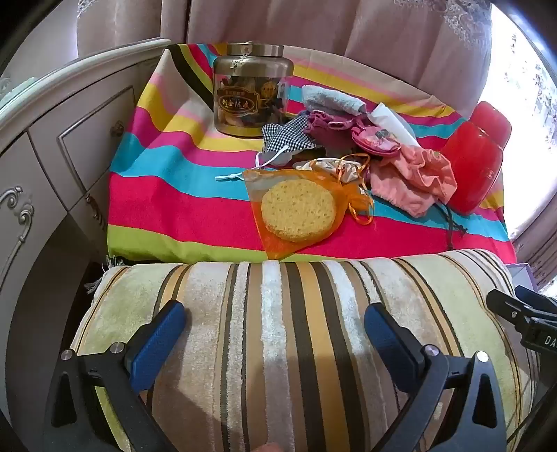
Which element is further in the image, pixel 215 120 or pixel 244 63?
pixel 215 120

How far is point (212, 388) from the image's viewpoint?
8.1cm

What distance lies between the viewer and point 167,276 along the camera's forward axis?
0.421 ft

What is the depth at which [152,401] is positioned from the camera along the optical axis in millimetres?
69

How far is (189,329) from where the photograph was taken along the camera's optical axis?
10.2 cm

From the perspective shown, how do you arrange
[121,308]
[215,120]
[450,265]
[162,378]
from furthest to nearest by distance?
[215,120] → [450,265] → [121,308] → [162,378]

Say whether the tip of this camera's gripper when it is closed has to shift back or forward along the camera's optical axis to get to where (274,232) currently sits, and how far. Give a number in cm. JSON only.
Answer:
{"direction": "forward", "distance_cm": 6.7}

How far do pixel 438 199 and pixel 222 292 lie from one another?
0.29m

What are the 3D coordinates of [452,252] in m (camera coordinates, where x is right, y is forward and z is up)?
(0.187, 0.170, -0.016)

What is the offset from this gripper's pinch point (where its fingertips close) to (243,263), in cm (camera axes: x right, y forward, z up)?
(-2.1, 1.4, 1.7)

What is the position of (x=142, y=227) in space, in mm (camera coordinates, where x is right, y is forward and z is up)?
(-130, 182, 10)

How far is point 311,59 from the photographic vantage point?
41.8 centimetres

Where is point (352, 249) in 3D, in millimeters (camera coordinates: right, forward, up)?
(78, 206, -12)

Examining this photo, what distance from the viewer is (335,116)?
0.816 feet

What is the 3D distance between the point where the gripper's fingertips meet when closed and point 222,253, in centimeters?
7.7

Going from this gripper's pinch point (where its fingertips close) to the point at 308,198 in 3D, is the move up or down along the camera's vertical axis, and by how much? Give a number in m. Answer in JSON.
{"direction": "up", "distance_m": 0.074}

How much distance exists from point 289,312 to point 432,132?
2.192 feet

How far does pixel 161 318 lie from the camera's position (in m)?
0.08

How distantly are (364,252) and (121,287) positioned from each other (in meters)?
0.22

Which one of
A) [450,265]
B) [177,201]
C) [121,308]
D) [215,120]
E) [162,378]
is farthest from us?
[215,120]

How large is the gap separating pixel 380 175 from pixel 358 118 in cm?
8.5

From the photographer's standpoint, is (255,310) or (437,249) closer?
(255,310)

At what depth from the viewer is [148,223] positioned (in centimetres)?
18.4

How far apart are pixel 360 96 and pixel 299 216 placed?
51.0 centimetres

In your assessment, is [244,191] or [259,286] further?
[244,191]

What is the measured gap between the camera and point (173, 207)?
203mm

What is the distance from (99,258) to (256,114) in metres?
0.35
